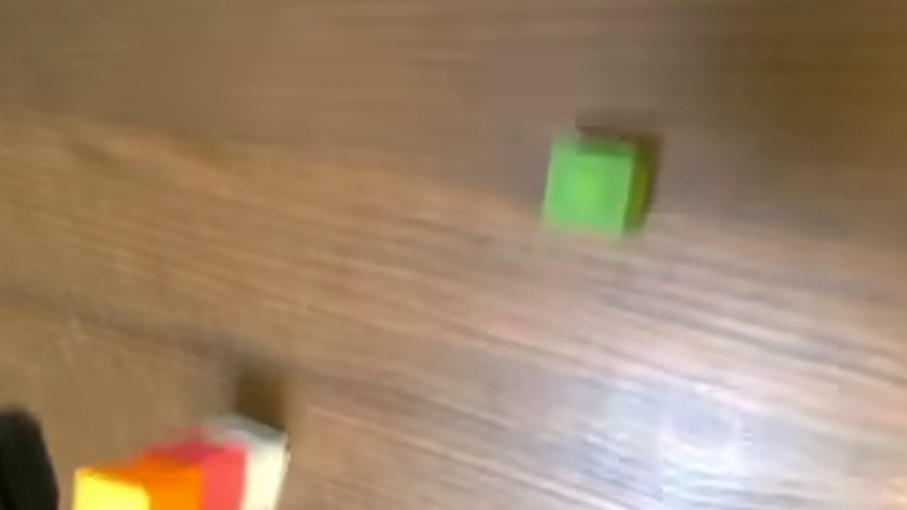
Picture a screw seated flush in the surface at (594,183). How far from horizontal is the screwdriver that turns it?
70 degrees.
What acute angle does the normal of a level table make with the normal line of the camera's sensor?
24 degrees.
